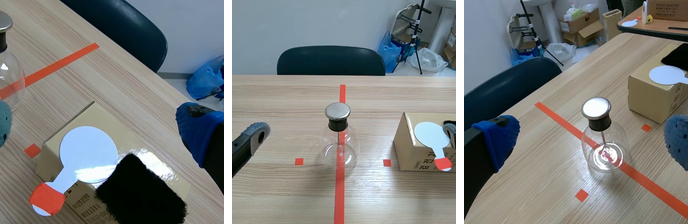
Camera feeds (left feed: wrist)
Which of the cardboard box at x=73, y=193 or the red handle at x=48, y=198 is the shorter distance from the camera?
Answer:
red handle
Estimate the physical length of the red handle at x=48, y=198 from the picture. In mm, please. Number only.
Answer:
31
